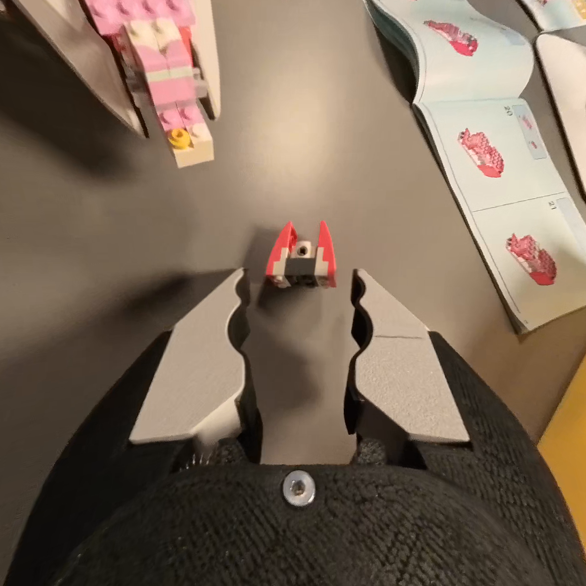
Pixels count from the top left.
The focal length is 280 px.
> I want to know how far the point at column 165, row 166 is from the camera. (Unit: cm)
16.5 cm
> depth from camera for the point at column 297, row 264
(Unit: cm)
13.7 cm
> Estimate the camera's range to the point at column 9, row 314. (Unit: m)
0.129 m
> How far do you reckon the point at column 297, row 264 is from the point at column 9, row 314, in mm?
132 mm
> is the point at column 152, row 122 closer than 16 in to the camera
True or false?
true
